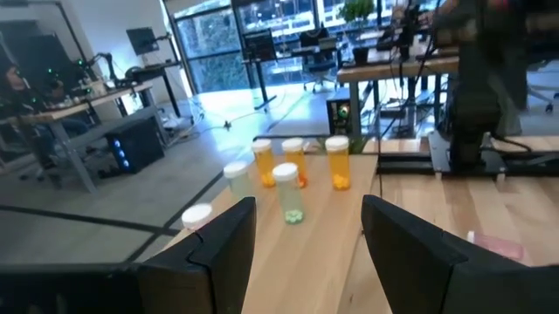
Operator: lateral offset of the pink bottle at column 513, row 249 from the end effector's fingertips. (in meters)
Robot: The side-to-side move that centers the gripper on the pink bottle at column 513, row 249 is 0.310 m to the right.
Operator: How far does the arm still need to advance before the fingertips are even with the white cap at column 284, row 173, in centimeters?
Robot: Measured along the approach axis, the fingertips are short of the white cap at column 284, row 173 by 16.1 cm.
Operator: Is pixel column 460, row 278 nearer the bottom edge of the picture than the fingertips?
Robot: Yes.
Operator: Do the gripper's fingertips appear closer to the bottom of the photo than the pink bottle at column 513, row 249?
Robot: No.
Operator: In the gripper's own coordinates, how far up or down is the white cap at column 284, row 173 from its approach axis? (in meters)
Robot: The gripper's vertical error to the white cap at column 284, row 173, expressed in its own frame, is 0.052 m down.
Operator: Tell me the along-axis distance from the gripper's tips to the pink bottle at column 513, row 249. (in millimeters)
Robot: Along the tool axis, the pink bottle at column 513, row 249 sits beyond the tool tip by 228 mm.
